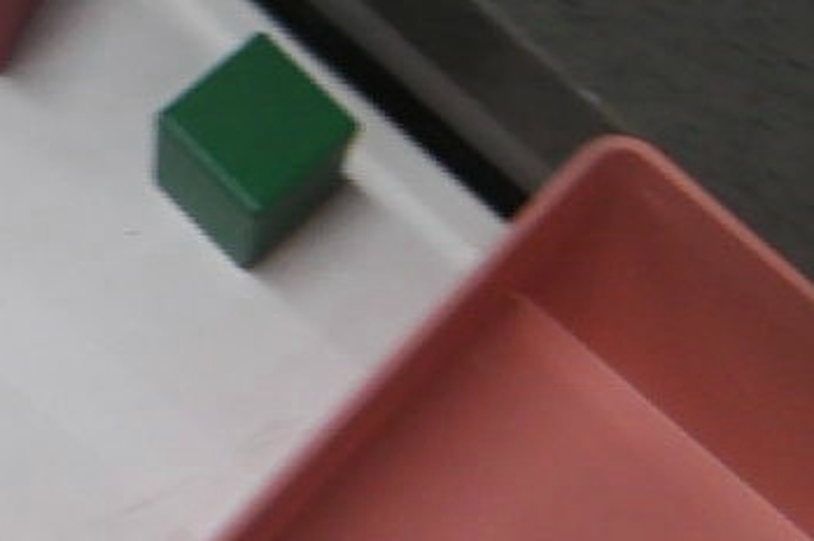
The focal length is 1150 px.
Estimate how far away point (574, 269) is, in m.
0.380
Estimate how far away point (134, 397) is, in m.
0.394
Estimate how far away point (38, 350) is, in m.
0.394
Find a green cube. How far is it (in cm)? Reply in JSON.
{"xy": [253, 145], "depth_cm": 37.0}
